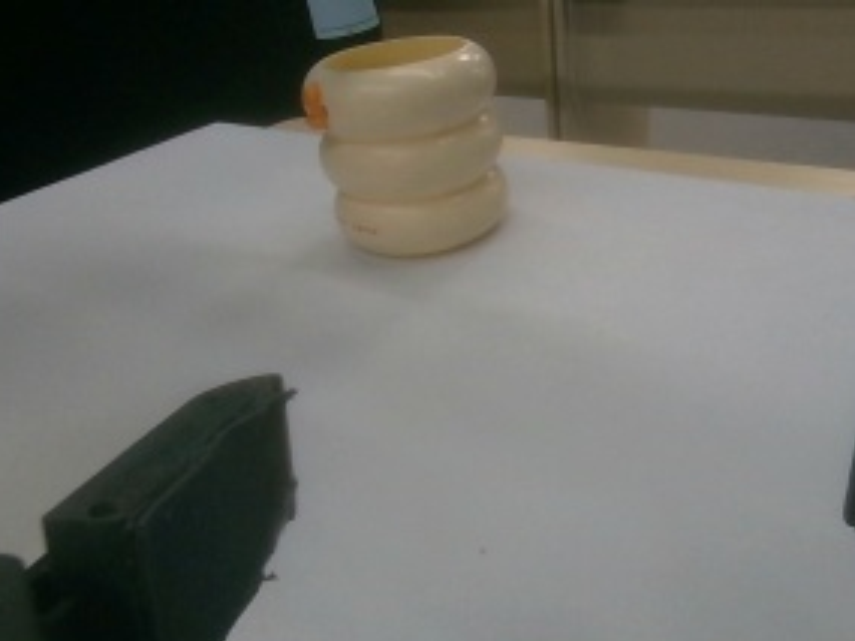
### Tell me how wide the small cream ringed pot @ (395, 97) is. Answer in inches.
I'd say 3.7 in.

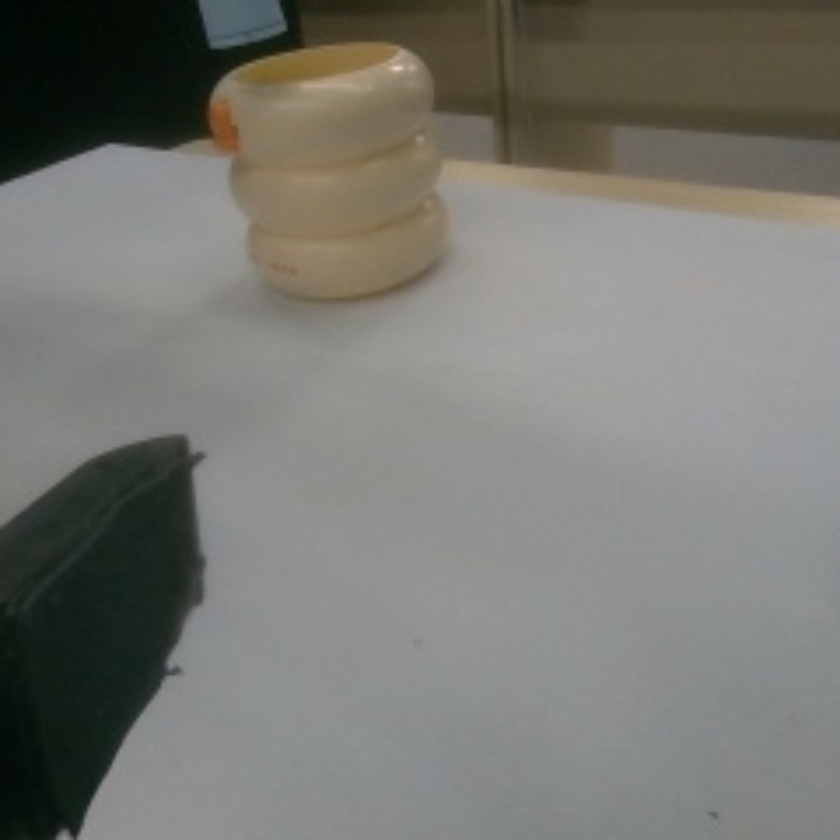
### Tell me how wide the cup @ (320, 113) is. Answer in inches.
I'd say 3.8 in.

